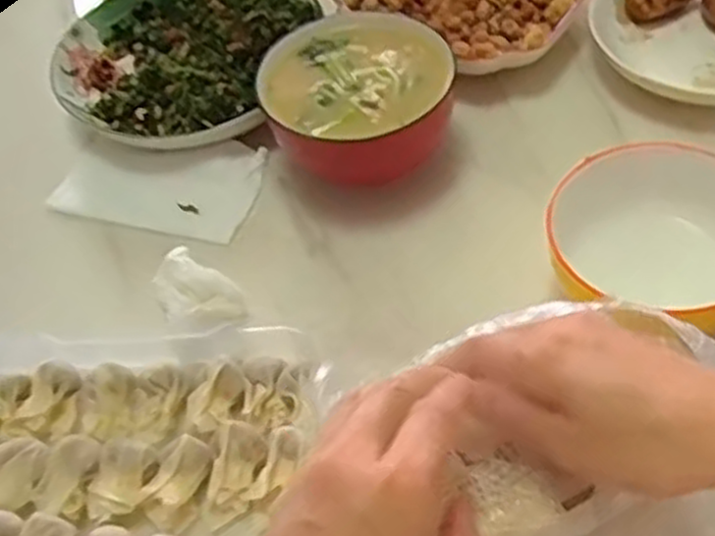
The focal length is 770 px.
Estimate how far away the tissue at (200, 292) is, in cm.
47.2
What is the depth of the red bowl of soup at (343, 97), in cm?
53.2
